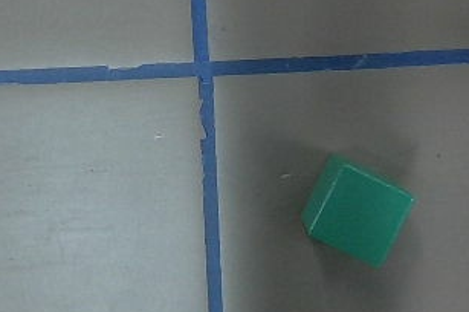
Is the green block at pixel [356, 213] narrow enough to be grasped by fingers that can open only to 3 centimeters? no
what sideways direction should the green block at pixel [356, 213] move in to be centred in the image horizontally? left
